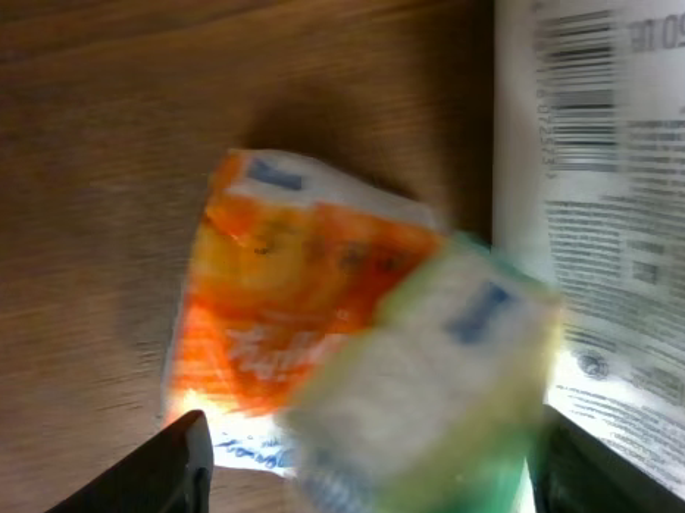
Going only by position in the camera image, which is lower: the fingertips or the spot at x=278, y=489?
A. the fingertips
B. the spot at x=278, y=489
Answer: B. the spot at x=278, y=489
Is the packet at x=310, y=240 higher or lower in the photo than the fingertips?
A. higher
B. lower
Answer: A. higher
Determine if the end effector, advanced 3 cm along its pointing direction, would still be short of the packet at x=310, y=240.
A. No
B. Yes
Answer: A. No
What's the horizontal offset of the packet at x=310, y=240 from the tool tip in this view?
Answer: 1.1 cm to the left.
